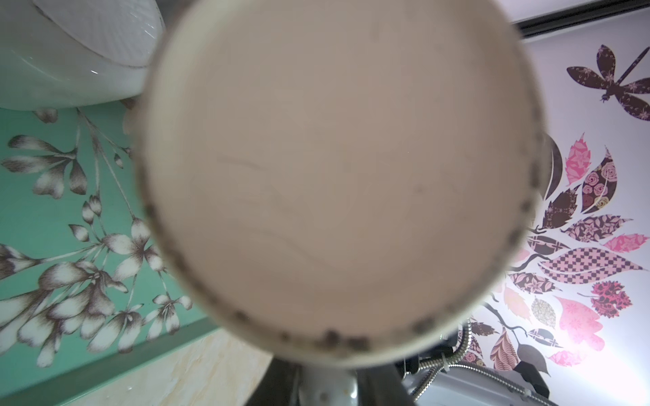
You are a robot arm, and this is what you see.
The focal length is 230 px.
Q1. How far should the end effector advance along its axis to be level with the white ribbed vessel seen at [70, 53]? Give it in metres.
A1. 0.057

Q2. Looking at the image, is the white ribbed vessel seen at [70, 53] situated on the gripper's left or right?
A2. left

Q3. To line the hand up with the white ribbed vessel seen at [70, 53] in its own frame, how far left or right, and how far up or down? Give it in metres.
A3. 0.118 left, 0.095 up

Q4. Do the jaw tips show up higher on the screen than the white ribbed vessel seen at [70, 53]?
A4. no

